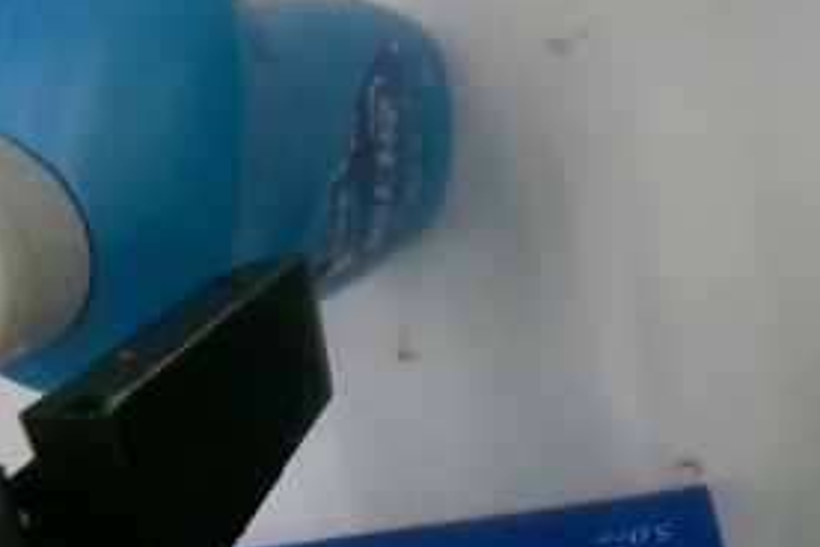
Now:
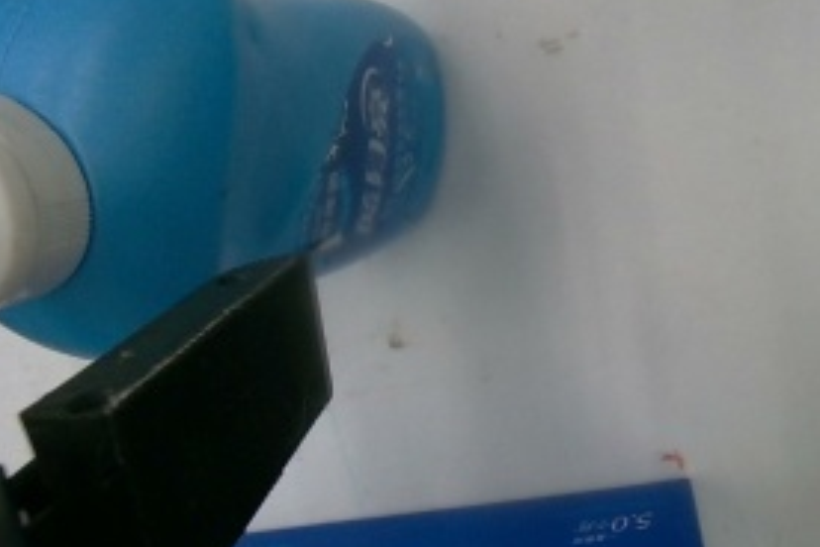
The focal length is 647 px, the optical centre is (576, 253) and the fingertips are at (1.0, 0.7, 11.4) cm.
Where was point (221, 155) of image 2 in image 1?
[228, 184]
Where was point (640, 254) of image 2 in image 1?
[653, 259]
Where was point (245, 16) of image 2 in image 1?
[248, 30]
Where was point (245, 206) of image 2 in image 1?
[254, 237]
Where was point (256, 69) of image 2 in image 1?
[262, 87]
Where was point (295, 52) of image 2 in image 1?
[301, 64]
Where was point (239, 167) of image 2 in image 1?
[247, 196]
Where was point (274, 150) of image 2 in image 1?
[284, 172]
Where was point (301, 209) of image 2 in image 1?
[312, 232]
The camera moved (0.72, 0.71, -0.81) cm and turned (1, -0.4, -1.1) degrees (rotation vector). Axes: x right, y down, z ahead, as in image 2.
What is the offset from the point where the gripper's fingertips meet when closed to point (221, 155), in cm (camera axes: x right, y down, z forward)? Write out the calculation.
Same point in image 1: (228, 184)
Lens distortion: small
With the camera's turn undone = (228, 184) rotated by (-1, 0.4, 1.1) degrees = (236, 189)
Parallax in y = 189 − 155 = 34 px
Pixels from centre = 189 − 253 = -64 px
Depth = (focal length × move down − pixels from centre × move ahead) / parallax = (647 × 0.71 − (-64) × (-0.81)) / 34 = (459.37 − 51.84) / 34 = 407.53 / 34 = 12.0 cm
Right of the camera = (x − centre x) × depth / focal length = (221 − 576) × 12.0 / 647 = -6.6 cm
Down from the camera = (y − centre y) × depth / focal length = (155 − 253) × 12.0 / 647 = -1.8 cm
Offset = (right, down, depth) − fingertips = (-6.6, -1.8, 12.0) − (1.0, 0.7, 11.4) = (-7.6, -2.5, 0.6) cm
Between the fingers? no
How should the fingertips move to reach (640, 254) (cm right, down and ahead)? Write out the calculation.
Same point in image 1: (653, 259)
Lens distortion: small, but the point shifts too little to triangulate reliably
Depth ≈ 27.2 cm
Right of the camera = (x − centre x) × depth / focal length = (640 − 576) × 27.2 / 647 = 2.7 cm
Down from the camera = (y − centre y) × depth / focal length = (254 − 253) × 27.2 / 647 = 0.0 cm
Offset = (right, down, depth) − fingertips = (2.7, 0.0, 27.2) − (1.0, 0.7, 11.4) = (1.7, -0.7, 15.8) cm
Between the fingers? no
